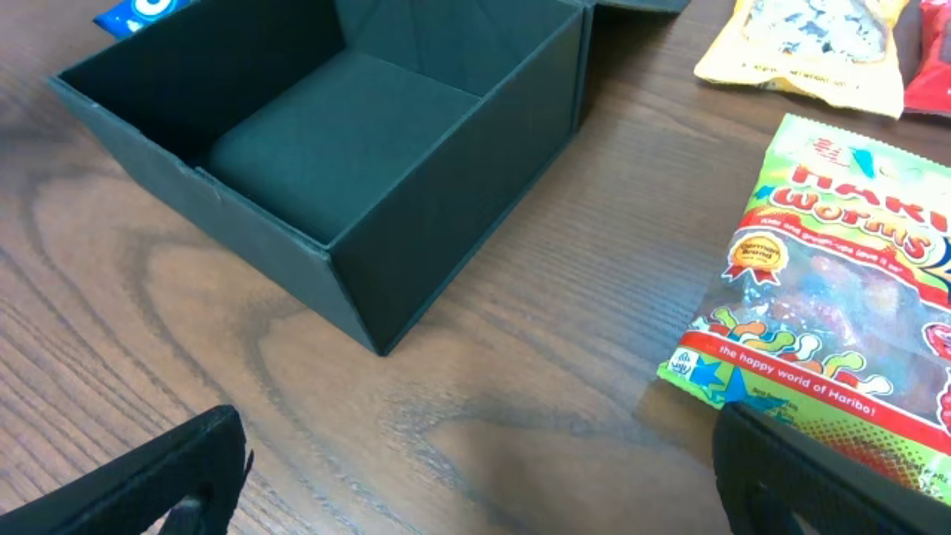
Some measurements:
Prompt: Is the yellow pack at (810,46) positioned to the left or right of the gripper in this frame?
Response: right

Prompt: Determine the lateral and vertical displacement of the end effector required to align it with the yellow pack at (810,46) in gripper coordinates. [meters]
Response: 0.204 meters right, 0.072 meters up

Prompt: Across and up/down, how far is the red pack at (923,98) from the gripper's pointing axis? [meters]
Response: 0.252 meters right, 0.045 meters up

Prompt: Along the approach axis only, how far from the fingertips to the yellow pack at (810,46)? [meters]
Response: 0.247 meters

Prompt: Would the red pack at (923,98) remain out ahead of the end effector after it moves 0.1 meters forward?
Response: yes

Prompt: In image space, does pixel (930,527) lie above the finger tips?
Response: no

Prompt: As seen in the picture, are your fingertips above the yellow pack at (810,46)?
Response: no

